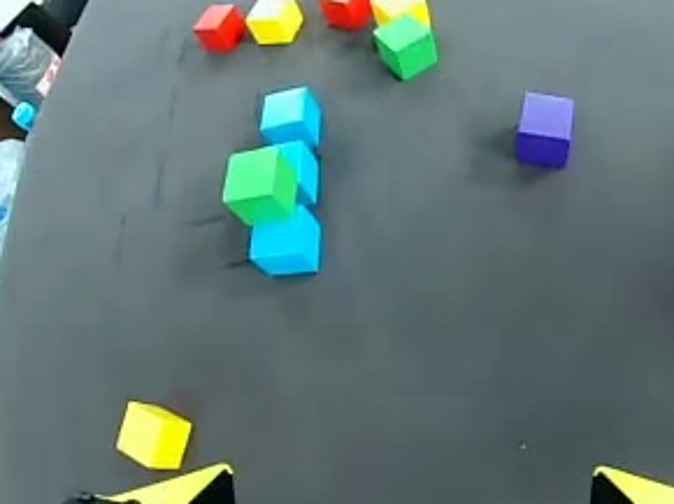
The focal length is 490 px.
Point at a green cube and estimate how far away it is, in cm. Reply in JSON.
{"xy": [261, 175], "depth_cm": 23.9}
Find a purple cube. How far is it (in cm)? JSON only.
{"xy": [545, 128], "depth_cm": 25.1}
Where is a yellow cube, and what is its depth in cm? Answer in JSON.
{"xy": [152, 435], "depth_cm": 24.0}
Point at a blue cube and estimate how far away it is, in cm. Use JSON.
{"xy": [291, 112], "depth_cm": 28.5}
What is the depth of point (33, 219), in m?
0.36
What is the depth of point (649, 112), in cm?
27.5
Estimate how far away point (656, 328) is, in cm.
23.8
